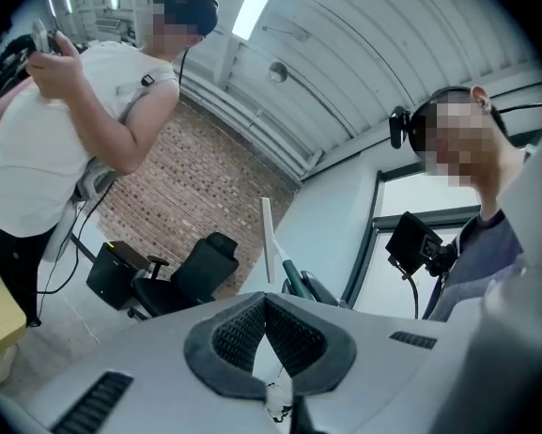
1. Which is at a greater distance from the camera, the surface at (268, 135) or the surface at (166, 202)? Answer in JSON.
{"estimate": "surface at (268, 135)"}
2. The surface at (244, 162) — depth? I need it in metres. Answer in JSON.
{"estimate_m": 1.91}
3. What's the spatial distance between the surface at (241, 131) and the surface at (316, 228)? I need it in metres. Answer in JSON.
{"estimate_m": 1.66}
